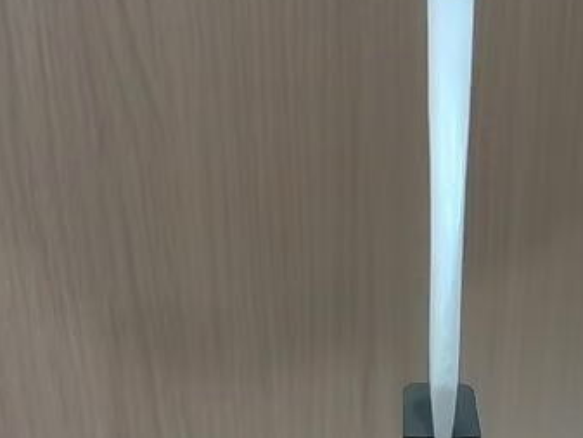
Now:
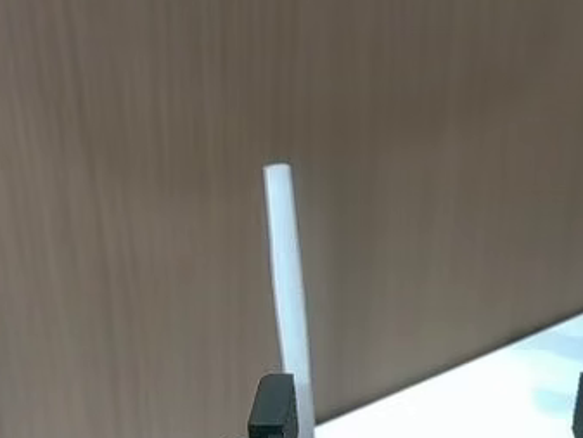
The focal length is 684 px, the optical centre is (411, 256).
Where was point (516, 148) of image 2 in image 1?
[581, 268]
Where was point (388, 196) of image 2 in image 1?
hidden
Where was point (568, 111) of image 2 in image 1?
out of view
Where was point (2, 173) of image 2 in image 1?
[54, 388]
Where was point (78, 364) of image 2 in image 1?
out of view
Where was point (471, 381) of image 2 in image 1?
out of view
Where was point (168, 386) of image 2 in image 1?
out of view
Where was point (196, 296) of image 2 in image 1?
out of view
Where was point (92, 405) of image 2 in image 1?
out of view
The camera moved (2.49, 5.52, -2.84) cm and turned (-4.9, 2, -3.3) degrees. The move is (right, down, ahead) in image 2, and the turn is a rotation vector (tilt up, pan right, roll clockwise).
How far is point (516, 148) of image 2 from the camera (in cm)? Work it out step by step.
Same point in image 1: (581, 268)
Lens distortion: small
With the camera's turn undone = (581, 268) rotated by (4.9, -2, 3.3) degrees = (557, 219)
Shift in y = 219 − 148 = 71 px
Pixels from centre = 219 − 256 = -37 px
Depth = (focal length × move down − pixels from centre × move ahead) ÷ shift = (684 × 5.52 − (-37) × (-2.84)) ÷ 71 = (3775.68 − 105.08) ÷ 71 = 3670.6 ÷ 71 = 51.7 cm
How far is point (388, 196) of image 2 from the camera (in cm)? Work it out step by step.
Same point in image 1: hidden, so can't triangulate
Depth by eye ≈ 44.1 cm
